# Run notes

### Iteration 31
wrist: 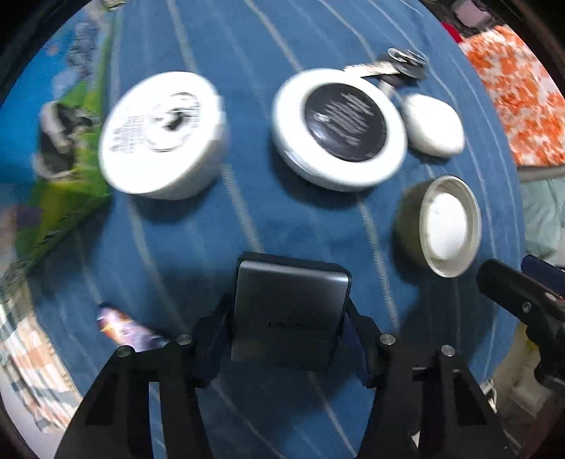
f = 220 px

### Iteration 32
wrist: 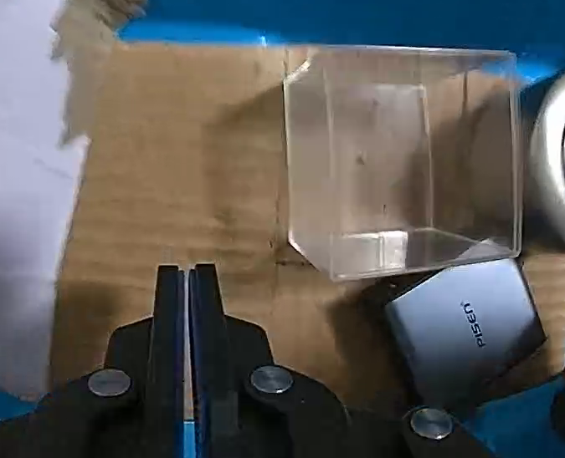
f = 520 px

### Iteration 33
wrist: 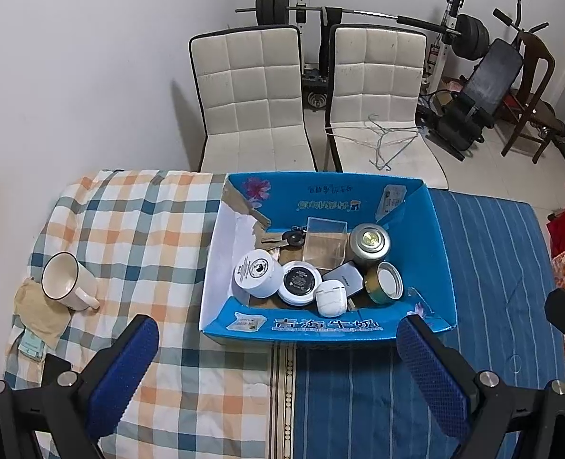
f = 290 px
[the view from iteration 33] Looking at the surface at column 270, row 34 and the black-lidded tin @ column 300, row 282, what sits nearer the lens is the black-lidded tin @ column 300, row 282.
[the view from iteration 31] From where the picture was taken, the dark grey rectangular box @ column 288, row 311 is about 9.7 cm away.
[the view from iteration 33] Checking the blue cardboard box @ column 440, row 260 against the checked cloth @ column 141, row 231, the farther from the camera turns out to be the checked cloth.
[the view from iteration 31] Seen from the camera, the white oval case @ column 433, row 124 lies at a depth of 11.1 cm.
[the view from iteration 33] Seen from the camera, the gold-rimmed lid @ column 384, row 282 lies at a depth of 41.4 cm.
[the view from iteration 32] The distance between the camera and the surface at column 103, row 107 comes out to 17.0 cm.
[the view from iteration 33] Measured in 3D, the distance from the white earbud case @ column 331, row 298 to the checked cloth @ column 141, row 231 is 37.3 cm.
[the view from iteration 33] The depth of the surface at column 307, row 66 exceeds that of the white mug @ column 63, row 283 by 143.1 cm.
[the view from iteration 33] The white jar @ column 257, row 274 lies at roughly 41.3 cm from the camera.
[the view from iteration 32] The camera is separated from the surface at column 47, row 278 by 16.9 cm.
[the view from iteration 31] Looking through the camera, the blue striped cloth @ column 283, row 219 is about 12.7 cm away.
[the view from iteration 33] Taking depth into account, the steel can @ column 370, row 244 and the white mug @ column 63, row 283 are 53.7 cm apart.
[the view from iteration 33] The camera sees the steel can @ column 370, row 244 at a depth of 43.6 cm.
